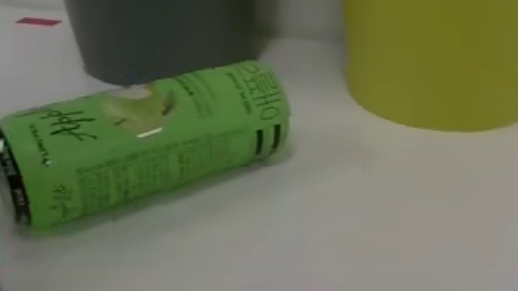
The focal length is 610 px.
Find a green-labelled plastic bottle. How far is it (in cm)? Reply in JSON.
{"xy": [64, 161], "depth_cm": 30.5}
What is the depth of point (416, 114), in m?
0.462
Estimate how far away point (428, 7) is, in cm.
41.6
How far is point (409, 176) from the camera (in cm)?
40.4
